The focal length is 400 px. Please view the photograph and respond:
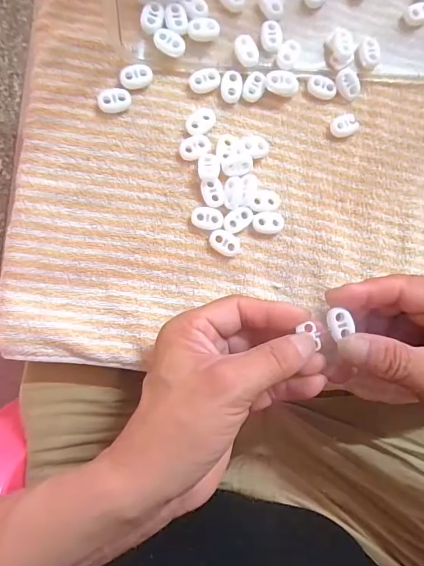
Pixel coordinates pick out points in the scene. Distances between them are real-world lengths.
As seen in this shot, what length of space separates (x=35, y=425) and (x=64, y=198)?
0.163m

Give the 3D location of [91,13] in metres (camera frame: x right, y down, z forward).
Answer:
(-0.083, -0.187, 0.274)

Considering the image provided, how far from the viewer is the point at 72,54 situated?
0.272 meters

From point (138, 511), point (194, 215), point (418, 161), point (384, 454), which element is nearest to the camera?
point (138, 511)

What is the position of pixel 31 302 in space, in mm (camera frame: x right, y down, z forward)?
(-120, 13, 262)

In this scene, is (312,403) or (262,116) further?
(312,403)

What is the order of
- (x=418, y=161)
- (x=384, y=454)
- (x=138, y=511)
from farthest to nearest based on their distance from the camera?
(x=384, y=454)
(x=418, y=161)
(x=138, y=511)

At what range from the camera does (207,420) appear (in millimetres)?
188

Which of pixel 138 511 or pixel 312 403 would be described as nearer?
pixel 138 511

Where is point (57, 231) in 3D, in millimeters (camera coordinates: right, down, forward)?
(-104, -34, 267)

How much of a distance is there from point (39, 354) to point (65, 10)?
9.27 inches

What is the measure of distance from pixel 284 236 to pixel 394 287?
0.287ft

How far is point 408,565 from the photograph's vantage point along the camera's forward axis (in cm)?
33.6

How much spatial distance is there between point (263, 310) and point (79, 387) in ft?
0.486

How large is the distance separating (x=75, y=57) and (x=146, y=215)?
0.118 meters

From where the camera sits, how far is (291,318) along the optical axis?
0.234 m

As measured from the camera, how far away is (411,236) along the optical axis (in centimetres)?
30.0

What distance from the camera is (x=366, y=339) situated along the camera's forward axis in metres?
0.229

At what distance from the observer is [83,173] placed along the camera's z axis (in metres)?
0.271

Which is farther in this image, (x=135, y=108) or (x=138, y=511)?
(x=135, y=108)

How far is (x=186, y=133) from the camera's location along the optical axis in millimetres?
280

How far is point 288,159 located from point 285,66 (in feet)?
0.211

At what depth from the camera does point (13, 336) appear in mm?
258
